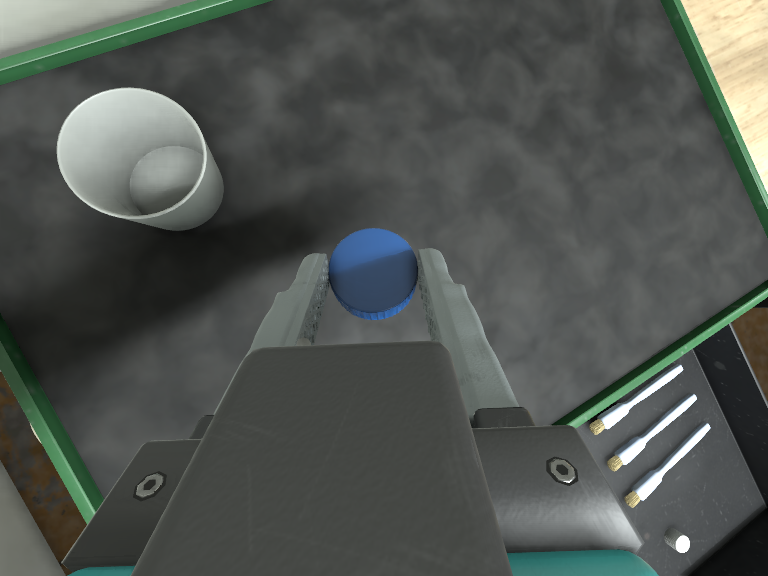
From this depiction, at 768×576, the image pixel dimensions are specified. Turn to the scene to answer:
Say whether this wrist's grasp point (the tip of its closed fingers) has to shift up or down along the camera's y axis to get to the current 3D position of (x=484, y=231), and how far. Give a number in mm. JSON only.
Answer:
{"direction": "up", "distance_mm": 41}

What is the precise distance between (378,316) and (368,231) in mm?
43

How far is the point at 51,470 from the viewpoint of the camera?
1044 mm

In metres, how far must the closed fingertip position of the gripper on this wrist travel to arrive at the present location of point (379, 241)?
0.013

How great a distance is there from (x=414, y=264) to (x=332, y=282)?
0.041m

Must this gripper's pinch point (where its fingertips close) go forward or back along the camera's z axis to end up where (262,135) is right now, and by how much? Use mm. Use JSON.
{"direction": "forward", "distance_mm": 107}

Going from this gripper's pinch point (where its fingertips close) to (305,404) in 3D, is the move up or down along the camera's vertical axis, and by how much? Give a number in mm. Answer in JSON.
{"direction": "down", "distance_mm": 25}

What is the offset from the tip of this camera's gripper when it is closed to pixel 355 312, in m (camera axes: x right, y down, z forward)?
(-0.009, 0.023, -0.001)

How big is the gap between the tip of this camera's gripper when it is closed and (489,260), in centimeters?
17.2

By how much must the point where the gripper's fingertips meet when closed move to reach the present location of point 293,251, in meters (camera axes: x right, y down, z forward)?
(-0.069, -0.019, 0.107)

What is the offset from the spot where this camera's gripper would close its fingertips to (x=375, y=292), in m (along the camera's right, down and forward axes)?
(0.001, 0.013, -0.009)

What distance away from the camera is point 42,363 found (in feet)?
0.785

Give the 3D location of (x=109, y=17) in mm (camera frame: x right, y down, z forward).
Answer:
(-204, -201, 249)

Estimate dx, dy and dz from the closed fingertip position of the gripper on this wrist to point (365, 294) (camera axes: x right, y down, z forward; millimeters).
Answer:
(-3, 14, -9)

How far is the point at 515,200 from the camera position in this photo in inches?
12.36

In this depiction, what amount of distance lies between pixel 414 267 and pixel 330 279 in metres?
0.041

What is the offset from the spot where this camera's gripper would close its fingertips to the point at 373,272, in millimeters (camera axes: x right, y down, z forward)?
(0, 3, -6)

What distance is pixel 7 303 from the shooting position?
0.778 ft

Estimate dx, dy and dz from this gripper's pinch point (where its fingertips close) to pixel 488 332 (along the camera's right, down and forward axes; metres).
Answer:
(0.100, 0.051, 0.134)

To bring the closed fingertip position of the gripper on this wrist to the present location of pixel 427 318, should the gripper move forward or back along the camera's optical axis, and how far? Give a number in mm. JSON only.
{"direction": "back", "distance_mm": 37}
